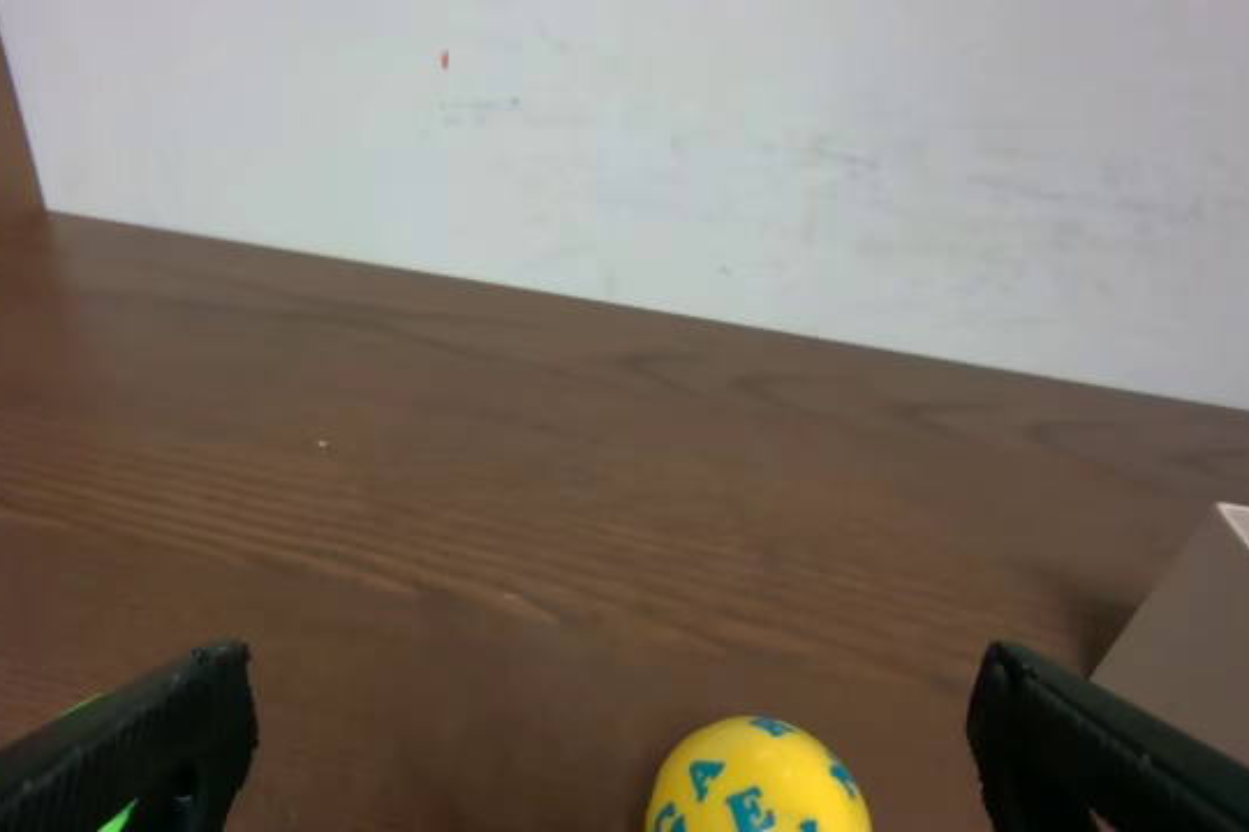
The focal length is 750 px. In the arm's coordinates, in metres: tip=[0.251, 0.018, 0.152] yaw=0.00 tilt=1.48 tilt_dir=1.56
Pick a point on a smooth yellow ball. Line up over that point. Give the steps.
Smooth yellow ball: pixel (752, 777)
Spot straight below the gripper: below the picture
Error right in the picture ≈ 0.057 m
Error up in the picture ≈ 0.059 m
Picture right, in the arm's axes = (cos(yaw), sin(yaw)) = (cos(0.00), sin(0.00)) = (1.000, 0.000)
Picture up, in the arm's axes = (-sin(yaw), cos(yaw)) = (0.000, 1.000)
Move = error right · picture right + error up · picture up = 0.057 · (1.000, 0.000) + 0.059 · (0.000, 1.000) = (0.057, 0.059) m
Goal = tip + move = (0.251, 0.018) + (0.057, 0.059) = (0.308, 0.077) m
Length of the move = √(0.057² + 0.059²) = 0.082 m
Lined up before moving (within 0.02 m)? 0.082 ≥ 0.02, so no
